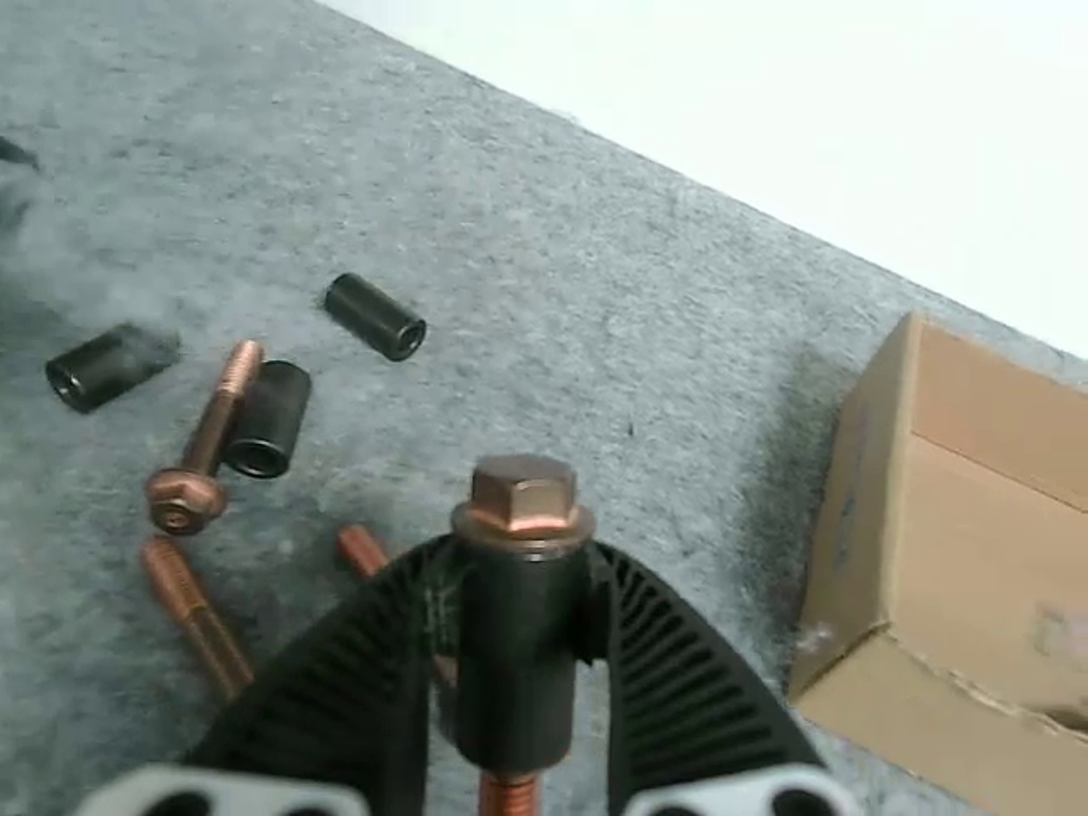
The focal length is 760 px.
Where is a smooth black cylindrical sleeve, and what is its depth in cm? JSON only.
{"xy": [259, 451], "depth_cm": 22.0}
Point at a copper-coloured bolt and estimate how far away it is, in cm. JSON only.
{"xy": [187, 497], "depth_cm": 20.1}
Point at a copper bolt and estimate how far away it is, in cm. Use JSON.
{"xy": [175, 585], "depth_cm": 19.2}
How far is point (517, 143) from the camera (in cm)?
41.6
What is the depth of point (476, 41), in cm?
44.9
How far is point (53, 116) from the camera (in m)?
0.323
